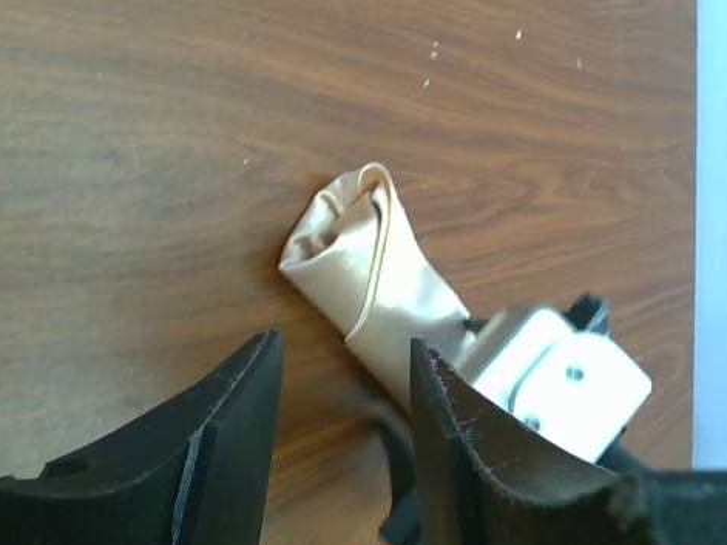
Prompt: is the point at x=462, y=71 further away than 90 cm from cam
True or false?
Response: False

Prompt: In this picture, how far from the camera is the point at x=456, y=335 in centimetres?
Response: 31.3 cm

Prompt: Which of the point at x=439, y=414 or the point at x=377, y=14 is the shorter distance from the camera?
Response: The point at x=439, y=414

